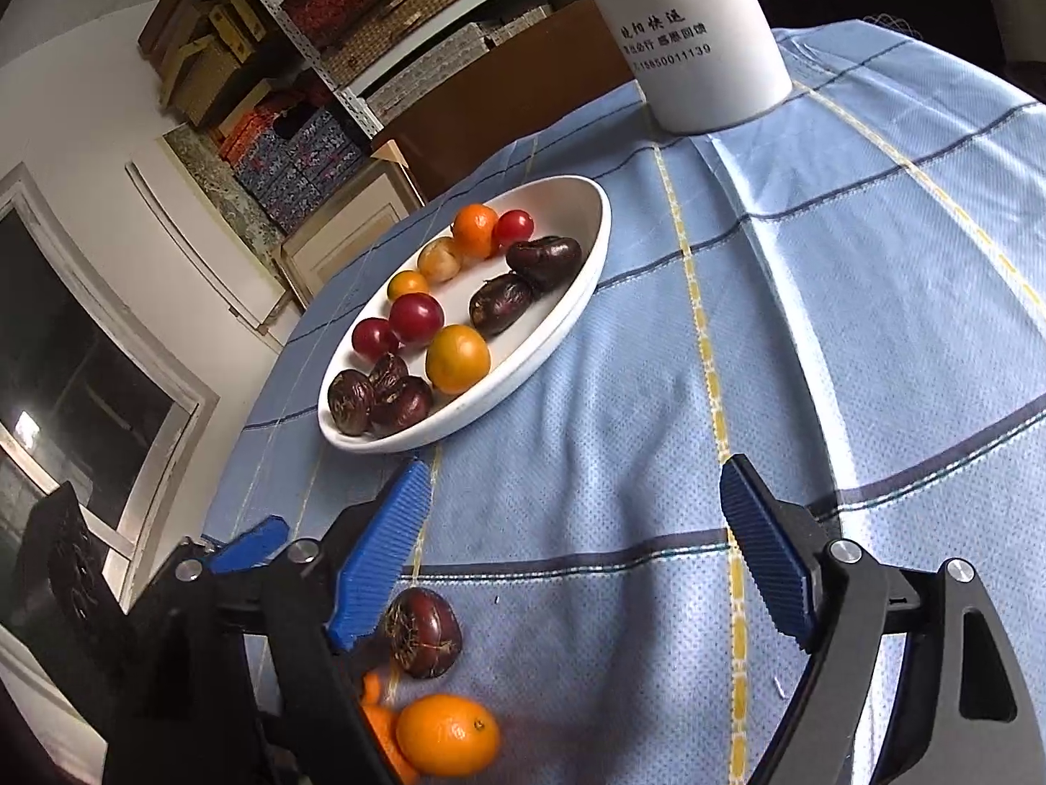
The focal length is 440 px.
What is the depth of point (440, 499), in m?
0.217
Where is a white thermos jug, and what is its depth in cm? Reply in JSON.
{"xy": [676, 1], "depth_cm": 25.8}
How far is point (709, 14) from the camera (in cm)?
26.2
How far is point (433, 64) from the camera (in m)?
1.011
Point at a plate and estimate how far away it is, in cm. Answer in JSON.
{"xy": [568, 205], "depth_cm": 32.0}
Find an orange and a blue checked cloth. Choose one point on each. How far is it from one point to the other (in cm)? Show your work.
Orange: pixel (456, 355), depth ~ 22.9 cm
Blue checked cloth: pixel (916, 264), depth ~ 15.4 cm
Gap in the image plane ~ 22.0 cm
Depth gap = 22.9 - 15.4 = 7.5 cm
Total distance = sqrt(gap in the image plane**2 + depth gap**2) = sqrt(22.0**2 + 7.5**2) = 23.2 cm
